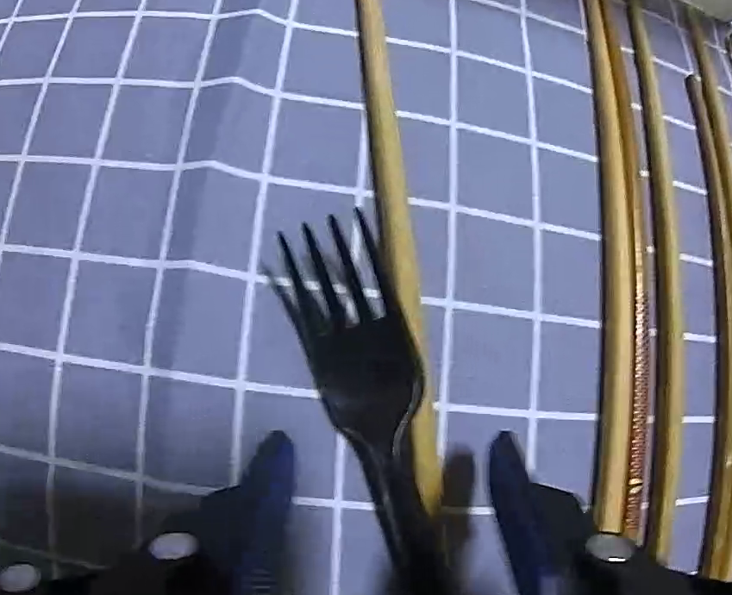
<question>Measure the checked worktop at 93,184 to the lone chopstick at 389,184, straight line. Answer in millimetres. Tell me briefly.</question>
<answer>I get 84 millimetres.</answer>
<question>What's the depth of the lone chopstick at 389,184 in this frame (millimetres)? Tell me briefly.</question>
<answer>Somewhere near 144 millimetres.</answer>
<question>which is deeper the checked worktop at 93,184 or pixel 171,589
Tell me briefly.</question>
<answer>The checked worktop at 93,184 is more distant.</answer>
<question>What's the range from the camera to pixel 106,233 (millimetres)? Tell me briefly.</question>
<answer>About 132 millimetres from the camera.</answer>
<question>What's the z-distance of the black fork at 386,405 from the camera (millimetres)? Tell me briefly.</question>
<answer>Its depth is about 132 millimetres.</answer>
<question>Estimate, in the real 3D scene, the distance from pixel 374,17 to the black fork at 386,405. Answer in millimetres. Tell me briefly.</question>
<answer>That's roughly 120 millimetres.</answer>
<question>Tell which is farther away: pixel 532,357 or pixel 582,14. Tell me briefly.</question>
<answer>That would be pixel 582,14.</answer>
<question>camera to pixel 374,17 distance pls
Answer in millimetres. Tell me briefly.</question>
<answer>Estimated at 155 millimetres.</answer>
